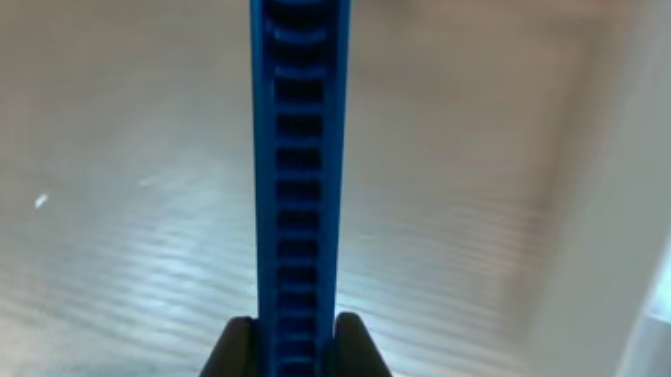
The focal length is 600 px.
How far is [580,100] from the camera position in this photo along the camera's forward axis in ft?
0.874

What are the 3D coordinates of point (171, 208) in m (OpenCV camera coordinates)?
(-0.075, 0.009, 0.268)

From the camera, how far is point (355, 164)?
268 mm

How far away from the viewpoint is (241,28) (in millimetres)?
249

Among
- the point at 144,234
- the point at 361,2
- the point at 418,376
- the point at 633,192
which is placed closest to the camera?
the point at 633,192

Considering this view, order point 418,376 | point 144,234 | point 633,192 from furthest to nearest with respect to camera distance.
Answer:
point 418,376
point 144,234
point 633,192

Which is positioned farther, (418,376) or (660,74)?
(418,376)

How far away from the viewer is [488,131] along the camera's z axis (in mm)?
267

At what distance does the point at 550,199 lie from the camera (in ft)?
0.909

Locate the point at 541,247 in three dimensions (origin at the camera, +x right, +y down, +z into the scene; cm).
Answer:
(9.2, 2.6, 28.2)

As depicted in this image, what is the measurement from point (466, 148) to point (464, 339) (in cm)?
9.1

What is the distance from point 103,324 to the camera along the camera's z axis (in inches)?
11.04

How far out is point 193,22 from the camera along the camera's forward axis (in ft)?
0.811

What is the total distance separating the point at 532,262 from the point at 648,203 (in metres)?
0.075

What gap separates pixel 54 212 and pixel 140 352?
0.078 metres

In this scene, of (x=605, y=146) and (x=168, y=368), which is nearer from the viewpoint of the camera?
(x=605, y=146)

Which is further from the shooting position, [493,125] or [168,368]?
[168,368]

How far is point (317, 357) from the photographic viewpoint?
8.5cm

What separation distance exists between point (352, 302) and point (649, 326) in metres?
0.120

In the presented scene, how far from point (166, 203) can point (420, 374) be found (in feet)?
0.473

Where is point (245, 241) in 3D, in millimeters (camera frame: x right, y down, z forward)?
(-42, 24, 274)

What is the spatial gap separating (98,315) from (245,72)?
0.135m

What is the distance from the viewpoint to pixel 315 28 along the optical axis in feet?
0.202
